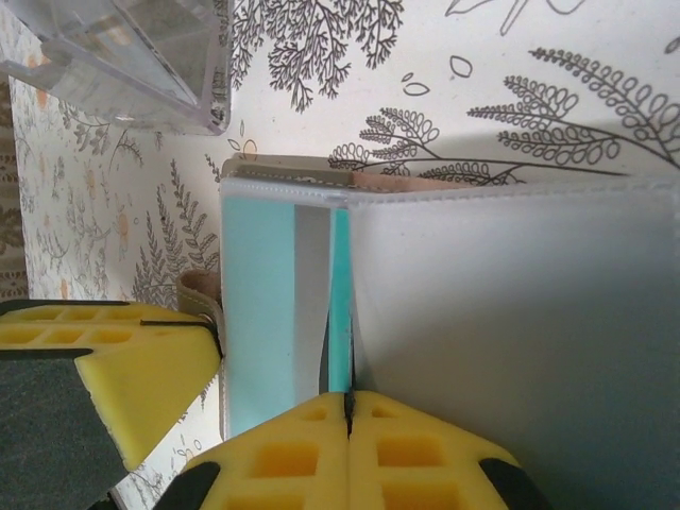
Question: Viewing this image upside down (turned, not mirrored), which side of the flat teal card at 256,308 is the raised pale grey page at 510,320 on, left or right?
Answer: left

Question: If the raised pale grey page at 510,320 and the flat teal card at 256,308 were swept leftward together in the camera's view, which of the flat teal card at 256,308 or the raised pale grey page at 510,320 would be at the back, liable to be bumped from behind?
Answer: the raised pale grey page

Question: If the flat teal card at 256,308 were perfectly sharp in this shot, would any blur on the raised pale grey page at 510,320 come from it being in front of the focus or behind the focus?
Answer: in front of the focus

